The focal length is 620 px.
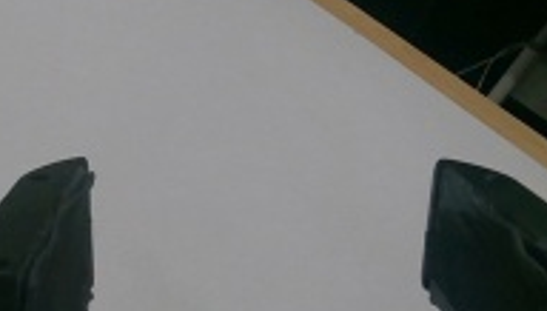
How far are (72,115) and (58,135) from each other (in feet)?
0.05

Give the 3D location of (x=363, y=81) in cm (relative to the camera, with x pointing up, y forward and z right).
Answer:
(4.7, 40.6, 5.6)

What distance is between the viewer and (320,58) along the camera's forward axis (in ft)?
1.33

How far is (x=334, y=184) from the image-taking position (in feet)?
1.00

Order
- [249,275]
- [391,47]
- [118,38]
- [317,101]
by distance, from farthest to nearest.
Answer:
[391,47] > [317,101] > [118,38] > [249,275]

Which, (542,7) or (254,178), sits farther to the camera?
(542,7)

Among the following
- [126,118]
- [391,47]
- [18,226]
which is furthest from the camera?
[391,47]

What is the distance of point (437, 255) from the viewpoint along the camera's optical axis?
10.4 cm

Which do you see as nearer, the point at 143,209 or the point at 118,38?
the point at 143,209

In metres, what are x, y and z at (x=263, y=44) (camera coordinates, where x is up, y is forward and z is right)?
(0.069, 0.388, -0.007)

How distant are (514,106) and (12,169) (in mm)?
1705

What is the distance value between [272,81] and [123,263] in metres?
0.17

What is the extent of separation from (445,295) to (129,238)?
5.79 inches

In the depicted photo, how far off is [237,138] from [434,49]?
5.252ft

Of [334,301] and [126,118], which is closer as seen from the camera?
[334,301]

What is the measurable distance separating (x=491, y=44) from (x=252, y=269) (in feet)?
5.42

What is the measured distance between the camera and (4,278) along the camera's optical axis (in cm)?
6.4

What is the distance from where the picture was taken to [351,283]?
25.7 cm

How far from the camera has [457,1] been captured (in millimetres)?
1723

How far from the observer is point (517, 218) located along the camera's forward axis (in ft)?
0.28

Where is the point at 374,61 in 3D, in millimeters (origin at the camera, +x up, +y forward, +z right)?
(65, 437, 68)

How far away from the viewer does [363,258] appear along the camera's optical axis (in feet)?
0.89

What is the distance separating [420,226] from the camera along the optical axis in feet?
1.01
